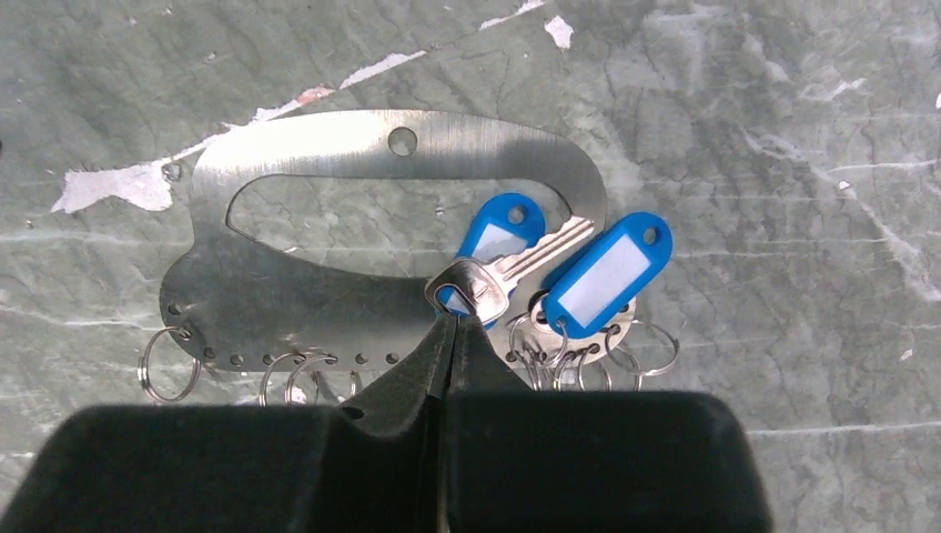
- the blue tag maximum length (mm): 48
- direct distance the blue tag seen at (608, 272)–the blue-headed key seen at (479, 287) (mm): 40
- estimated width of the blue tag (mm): 23
